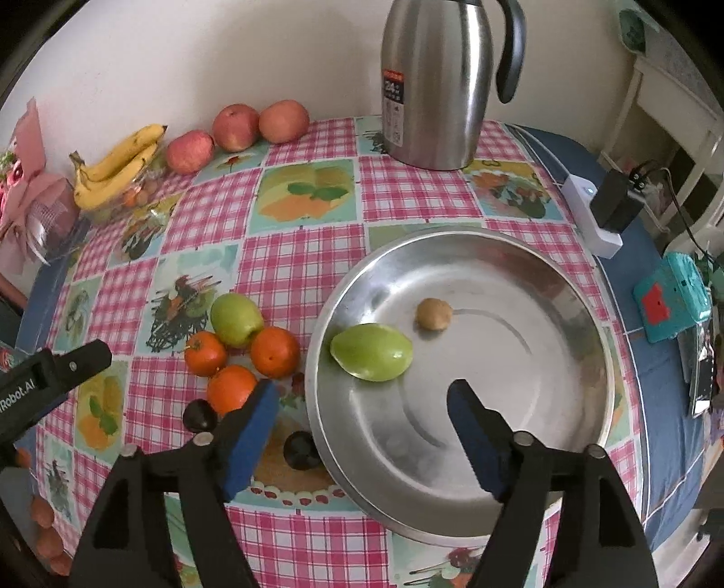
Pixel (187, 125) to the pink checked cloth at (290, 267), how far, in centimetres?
approximately 37.3 centimetres

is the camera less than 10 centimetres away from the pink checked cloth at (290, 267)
nope

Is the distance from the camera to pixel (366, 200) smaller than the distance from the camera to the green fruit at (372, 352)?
nope

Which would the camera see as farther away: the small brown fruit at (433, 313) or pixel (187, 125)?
pixel (187, 125)

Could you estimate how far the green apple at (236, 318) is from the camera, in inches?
approximately 7.4 inches

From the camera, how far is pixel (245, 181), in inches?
approximately 12.1 inches

